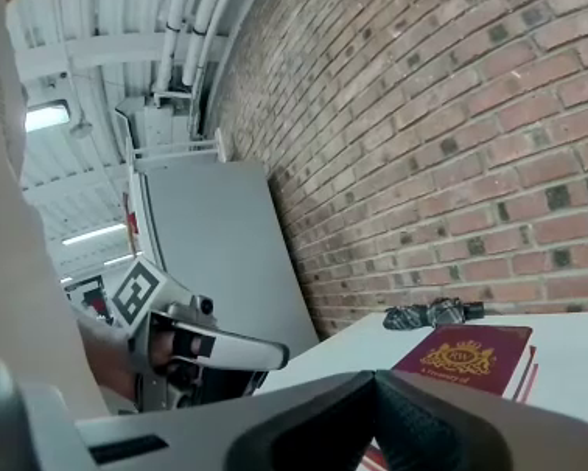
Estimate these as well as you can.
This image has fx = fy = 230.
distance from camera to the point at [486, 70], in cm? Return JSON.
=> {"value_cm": 31.4}
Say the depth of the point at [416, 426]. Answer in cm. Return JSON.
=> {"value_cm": 5.9}
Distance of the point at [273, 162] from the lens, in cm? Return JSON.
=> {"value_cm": 118.4}
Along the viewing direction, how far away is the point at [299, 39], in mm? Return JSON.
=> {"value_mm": 832}
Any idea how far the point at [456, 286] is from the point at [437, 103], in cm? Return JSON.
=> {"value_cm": 44.4}
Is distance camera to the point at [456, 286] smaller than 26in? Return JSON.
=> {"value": true}
